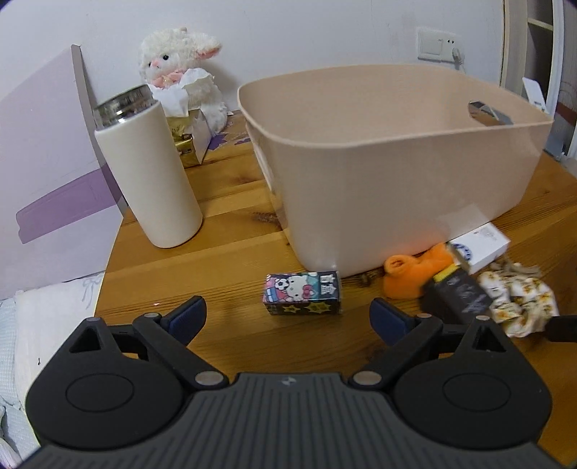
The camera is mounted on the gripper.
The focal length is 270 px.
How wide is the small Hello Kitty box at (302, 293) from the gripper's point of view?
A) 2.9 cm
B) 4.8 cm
A
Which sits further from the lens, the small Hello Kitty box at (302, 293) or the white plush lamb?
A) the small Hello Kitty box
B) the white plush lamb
B
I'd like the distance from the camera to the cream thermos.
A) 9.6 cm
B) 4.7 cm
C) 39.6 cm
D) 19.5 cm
D
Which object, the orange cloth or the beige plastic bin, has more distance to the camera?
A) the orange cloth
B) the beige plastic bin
A
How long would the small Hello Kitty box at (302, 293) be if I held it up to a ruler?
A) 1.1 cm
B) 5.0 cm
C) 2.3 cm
B
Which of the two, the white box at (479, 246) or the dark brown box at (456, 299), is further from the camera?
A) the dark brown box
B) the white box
B
